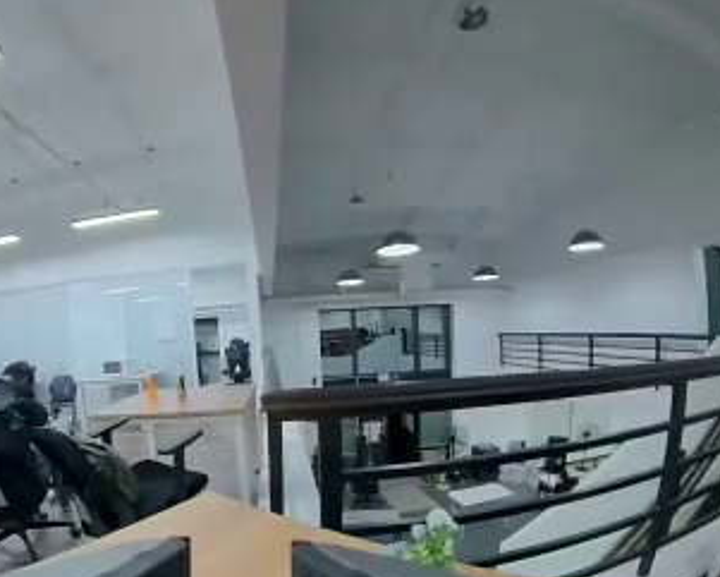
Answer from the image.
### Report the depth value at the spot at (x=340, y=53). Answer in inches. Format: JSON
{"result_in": 117.2}

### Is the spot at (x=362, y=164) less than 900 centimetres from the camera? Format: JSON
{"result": true}

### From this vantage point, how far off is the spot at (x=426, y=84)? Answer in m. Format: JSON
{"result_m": 3.540}

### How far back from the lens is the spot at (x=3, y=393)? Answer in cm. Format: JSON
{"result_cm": 88.1}

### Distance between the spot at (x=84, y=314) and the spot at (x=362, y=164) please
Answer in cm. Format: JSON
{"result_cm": 451.5}

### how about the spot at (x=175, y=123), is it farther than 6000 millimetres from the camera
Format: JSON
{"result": false}

